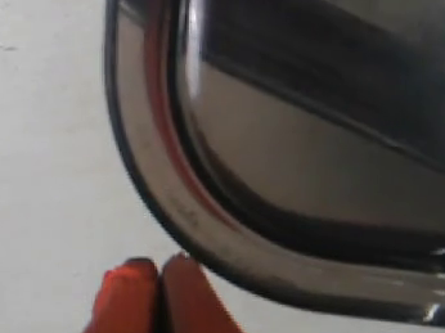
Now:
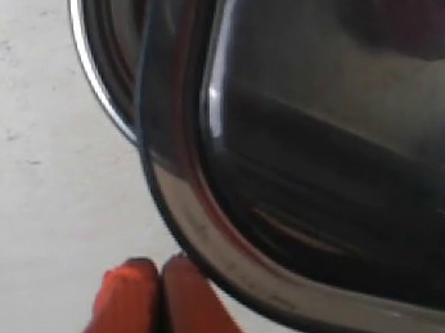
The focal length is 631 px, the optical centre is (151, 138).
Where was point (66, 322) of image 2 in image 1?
[46, 220]
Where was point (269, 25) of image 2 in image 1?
out of view
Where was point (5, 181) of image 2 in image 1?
out of view
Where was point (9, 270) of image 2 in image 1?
out of view
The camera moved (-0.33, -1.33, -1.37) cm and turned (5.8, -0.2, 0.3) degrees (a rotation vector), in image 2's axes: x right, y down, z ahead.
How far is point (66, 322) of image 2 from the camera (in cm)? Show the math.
In image 1: (46, 220)
Lens distortion: small
Corrected for the turn = (46, 220) rotated by (-5.8, 0.2, -0.3) degrees = (47, 287)
Disparity in y = 287 − 322 = -35 px
Pixels from centre = 287 − 138 = 149 px
Depth = (focal length × move down − pixels from centre × move ahead) ÷ disparity = (631 × (-1.33) − 149 × (-1.37)) ÷ (-35) = (-839.23 − (-204.13)) ÷ (-35) = -635.1 ÷ (-35) = 18.1 cm
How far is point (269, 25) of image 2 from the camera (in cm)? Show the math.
In image 1: out of view, so can't triangulate
Depth by eye ≈ 16.4 cm
